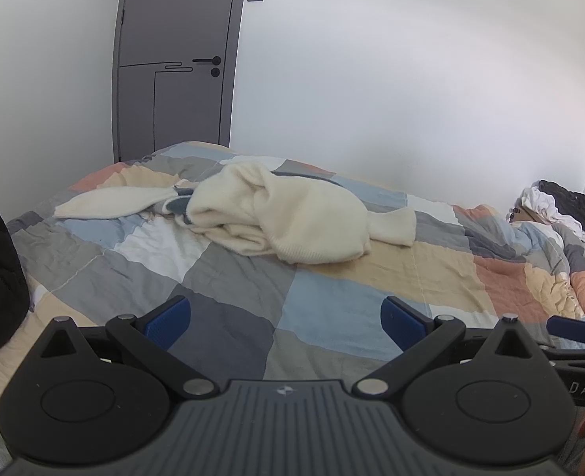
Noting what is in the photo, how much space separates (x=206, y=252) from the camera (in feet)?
1.94

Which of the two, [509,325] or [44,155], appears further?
[44,155]

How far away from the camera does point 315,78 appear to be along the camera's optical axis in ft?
4.35

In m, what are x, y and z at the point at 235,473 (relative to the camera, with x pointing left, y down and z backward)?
(0.010, 0.039, -0.038)

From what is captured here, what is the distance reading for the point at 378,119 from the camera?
1.36 meters

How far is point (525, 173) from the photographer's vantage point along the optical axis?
126.8 cm

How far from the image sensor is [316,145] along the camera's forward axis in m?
1.49

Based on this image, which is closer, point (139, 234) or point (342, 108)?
point (139, 234)

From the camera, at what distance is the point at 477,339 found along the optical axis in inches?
3.27

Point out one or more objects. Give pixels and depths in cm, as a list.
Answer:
- patchwork quilt (327, 310): 49.6 cm
- grey door (173, 73): 144.3 cm
- crumpled cream sweater (287, 223): 58.0 cm

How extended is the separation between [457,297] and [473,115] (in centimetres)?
113.6

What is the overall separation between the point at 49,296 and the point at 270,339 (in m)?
0.41

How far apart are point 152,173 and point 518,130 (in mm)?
1700

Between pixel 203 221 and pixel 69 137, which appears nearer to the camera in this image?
pixel 203 221

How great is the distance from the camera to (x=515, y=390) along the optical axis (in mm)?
50

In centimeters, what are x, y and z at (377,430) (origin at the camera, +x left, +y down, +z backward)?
(-1.6, 3.7, -4.8)

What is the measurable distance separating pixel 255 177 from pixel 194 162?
48.5cm

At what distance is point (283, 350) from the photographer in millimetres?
419
